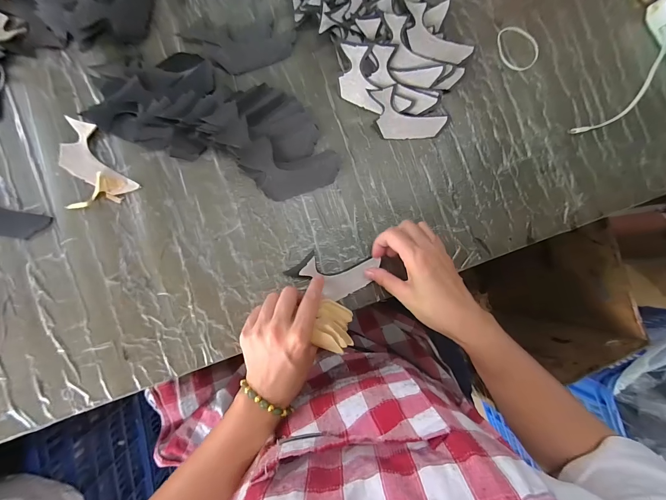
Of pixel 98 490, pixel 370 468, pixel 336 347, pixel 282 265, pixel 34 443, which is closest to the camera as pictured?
pixel 370 468

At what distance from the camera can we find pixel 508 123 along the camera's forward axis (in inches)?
15.91

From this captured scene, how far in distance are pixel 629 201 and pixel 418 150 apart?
0.297 m

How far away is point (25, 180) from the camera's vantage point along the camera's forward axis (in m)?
0.344

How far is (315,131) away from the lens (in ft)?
1.236

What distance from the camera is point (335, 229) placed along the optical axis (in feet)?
1.232

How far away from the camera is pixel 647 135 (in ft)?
1.388

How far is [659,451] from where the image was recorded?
25.85 inches

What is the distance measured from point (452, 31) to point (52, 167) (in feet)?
1.713

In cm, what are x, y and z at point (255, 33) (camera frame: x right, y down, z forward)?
(-9.7, -27.1, 38.2)

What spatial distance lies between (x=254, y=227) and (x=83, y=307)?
0.208m

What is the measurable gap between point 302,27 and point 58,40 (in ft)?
0.932

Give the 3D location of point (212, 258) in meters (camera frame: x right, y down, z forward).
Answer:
(-0.142, 0.011, 0.359)

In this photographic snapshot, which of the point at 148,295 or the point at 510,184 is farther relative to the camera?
the point at 510,184

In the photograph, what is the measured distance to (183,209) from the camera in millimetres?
358

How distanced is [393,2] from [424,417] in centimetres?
44.5

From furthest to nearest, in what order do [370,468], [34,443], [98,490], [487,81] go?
[98,490], [34,443], [487,81], [370,468]

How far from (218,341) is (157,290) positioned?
0.299 feet

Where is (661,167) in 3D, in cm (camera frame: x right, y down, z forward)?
(44.7, -11.2, 41.4)

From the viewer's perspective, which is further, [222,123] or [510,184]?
[510,184]

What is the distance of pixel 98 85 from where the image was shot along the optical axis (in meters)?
0.354

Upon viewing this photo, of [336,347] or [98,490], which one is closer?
[336,347]

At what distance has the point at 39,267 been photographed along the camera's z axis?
1.113 ft
